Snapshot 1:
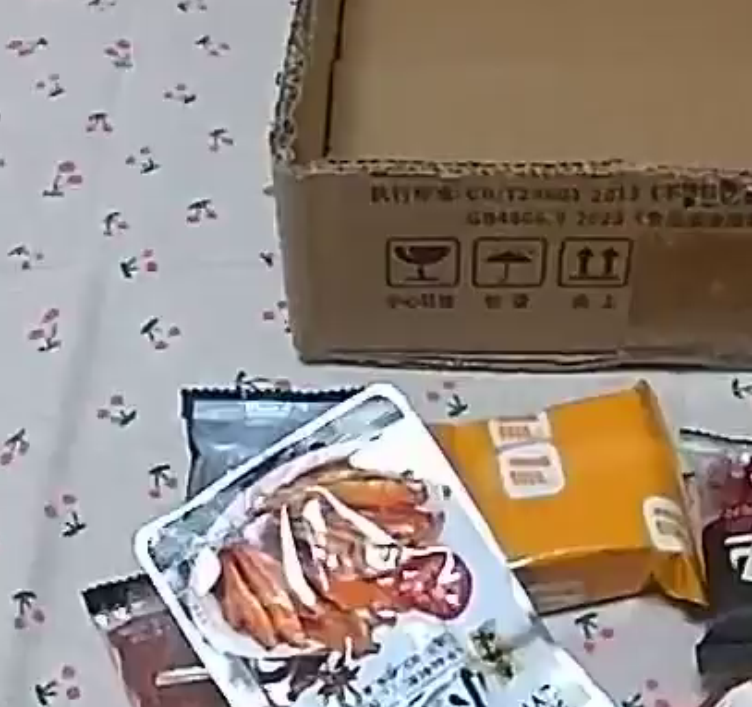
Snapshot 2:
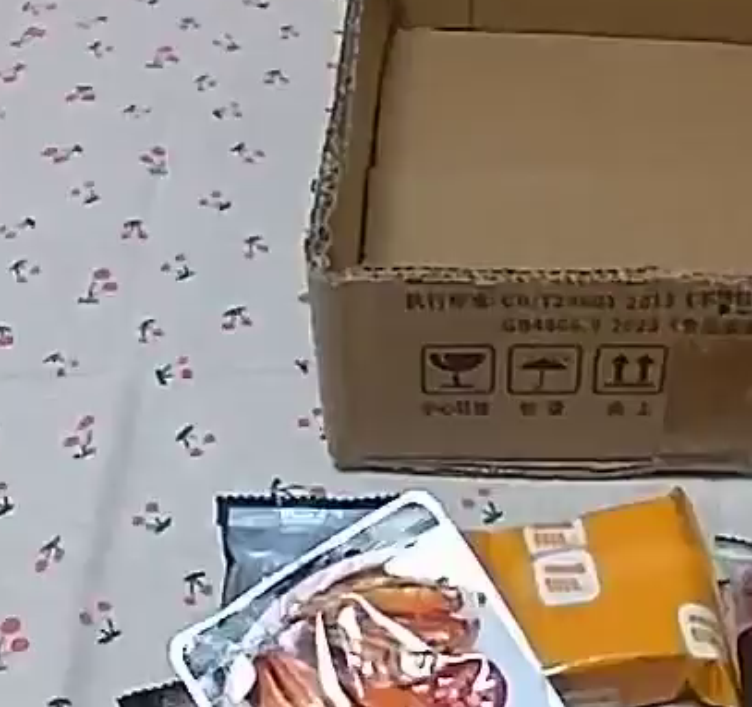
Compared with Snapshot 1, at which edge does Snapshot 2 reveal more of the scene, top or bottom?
top
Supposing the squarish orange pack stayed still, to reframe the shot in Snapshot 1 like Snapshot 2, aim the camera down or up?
up
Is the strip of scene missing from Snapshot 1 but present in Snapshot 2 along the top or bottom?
top
